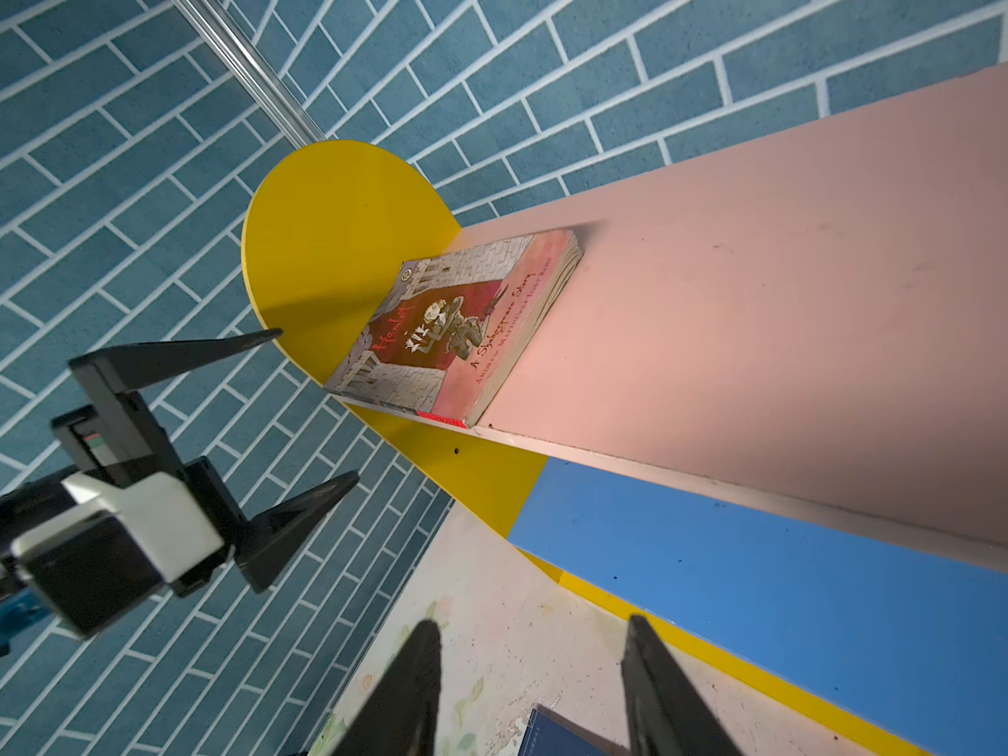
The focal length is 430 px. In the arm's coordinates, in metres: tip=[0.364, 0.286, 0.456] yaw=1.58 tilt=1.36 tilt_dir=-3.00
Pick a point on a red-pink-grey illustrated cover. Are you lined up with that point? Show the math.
Red-pink-grey illustrated cover: at (458, 328)
Spot straight below the gripper: (592, 687)
Gap right in the picture ≈ -0.059 m
Gap up in the picture ≈ 0.191 m
Picture right, in the arm's axes = (cos(yaw), sin(yaw)) = (cos(1.58), sin(1.58)) = (-0.009, 1.000)
Picture up, in the arm's axes = (-sin(yaw), cos(yaw)) = (-1.000, -0.009)
Move = gap right × picture right + gap up × picture up = -0.059 × (-0.009, 1.000) + 0.191 × (-1.000, -0.009) = (-0.190, -0.061) m
New position = tip + move = (0.364, 0.286) + (-0.190, -0.061) = (0.174, 0.225) m
Length of the move = √((-0.190)² + (-0.061)²) = 0.200 m
Lined up (within 0.02 m)? 0.200 ≥ 0.02, so no
